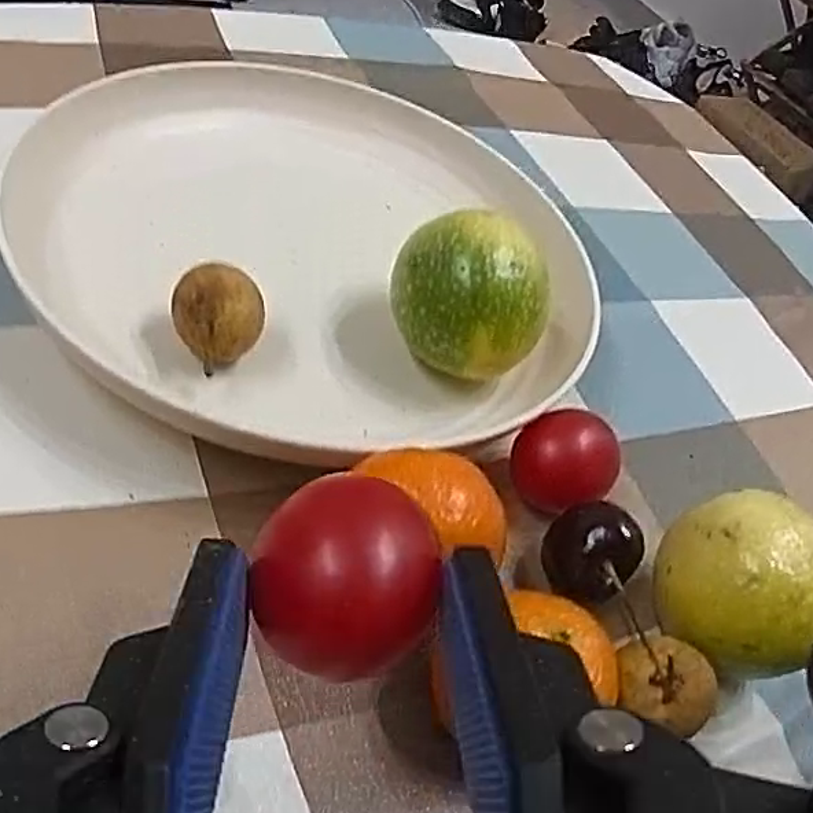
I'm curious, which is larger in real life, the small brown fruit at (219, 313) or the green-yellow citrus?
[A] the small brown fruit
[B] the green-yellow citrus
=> B
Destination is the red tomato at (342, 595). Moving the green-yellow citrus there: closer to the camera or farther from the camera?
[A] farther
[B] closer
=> B
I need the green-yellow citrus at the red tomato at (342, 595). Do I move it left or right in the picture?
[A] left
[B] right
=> A
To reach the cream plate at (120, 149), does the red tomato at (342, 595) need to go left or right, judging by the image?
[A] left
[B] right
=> A
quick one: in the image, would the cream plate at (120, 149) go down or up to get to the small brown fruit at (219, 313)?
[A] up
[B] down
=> B
